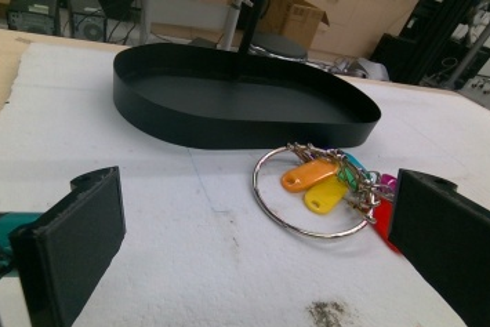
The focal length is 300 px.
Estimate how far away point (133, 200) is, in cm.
18.7
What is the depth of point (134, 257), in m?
0.16
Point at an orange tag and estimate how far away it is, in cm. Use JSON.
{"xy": [300, 178], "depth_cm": 23.6}
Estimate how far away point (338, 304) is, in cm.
16.6
